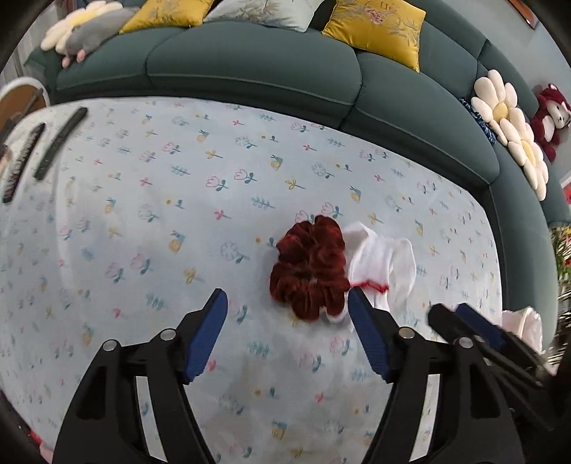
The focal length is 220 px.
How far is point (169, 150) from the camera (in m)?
0.22
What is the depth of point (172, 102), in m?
0.25
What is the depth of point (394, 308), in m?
0.20
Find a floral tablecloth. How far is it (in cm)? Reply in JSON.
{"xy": [178, 200], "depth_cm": 19.9}
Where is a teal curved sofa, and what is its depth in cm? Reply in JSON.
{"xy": [250, 71], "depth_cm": 50.0}
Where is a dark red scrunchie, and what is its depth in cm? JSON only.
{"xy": [309, 266], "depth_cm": 16.8}
